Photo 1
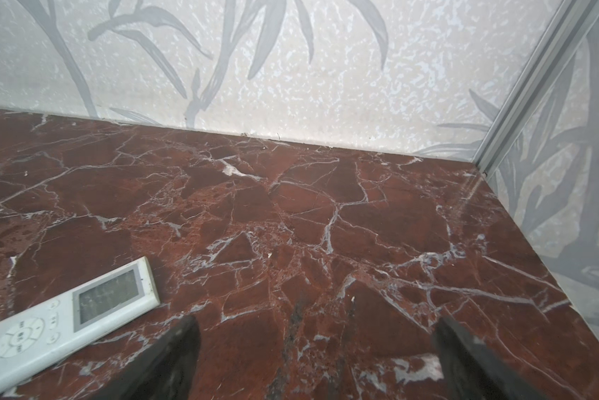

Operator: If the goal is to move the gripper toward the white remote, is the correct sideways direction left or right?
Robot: Left.
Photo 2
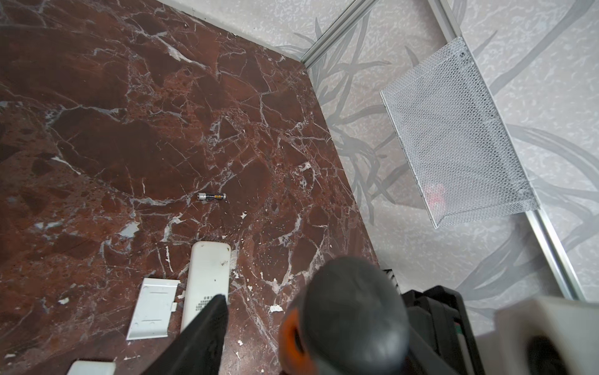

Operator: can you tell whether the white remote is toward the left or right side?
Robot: Left.
